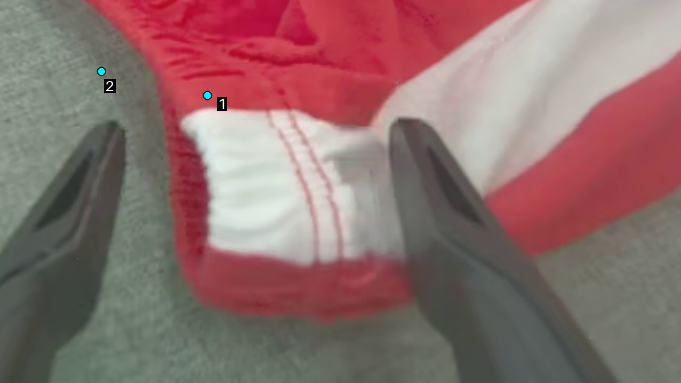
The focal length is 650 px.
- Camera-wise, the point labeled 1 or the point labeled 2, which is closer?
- the point labeled 1
